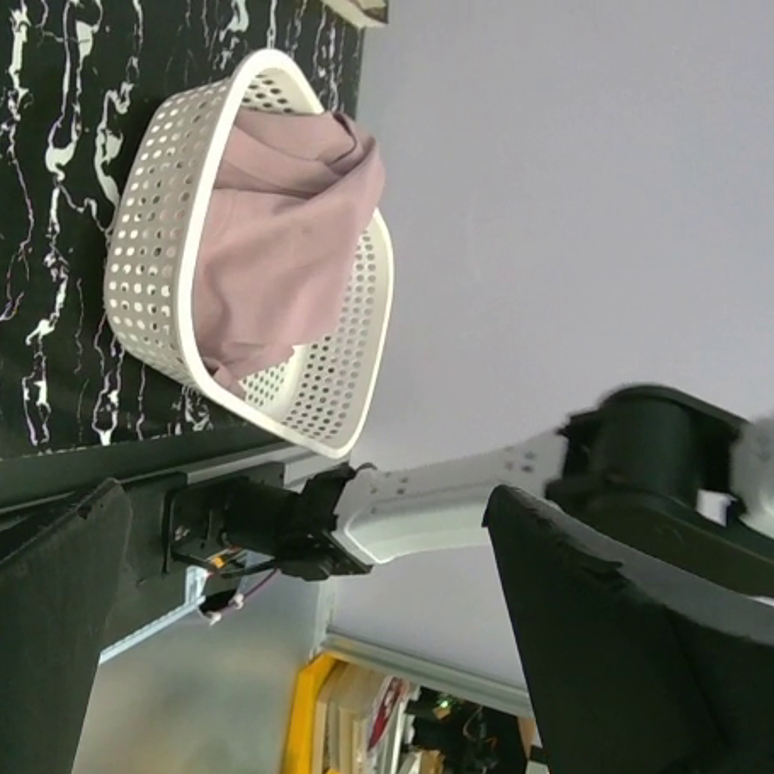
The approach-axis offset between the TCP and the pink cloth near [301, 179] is 38 cm.
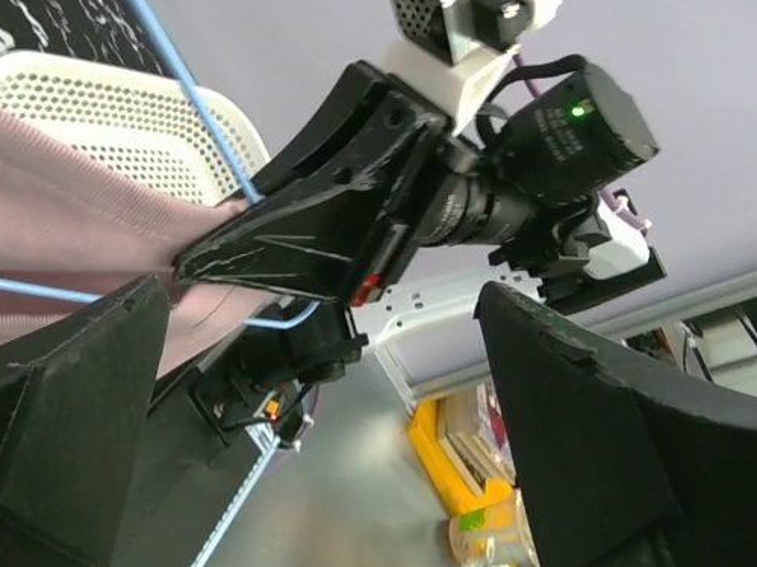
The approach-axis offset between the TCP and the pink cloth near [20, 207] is 6 cm.
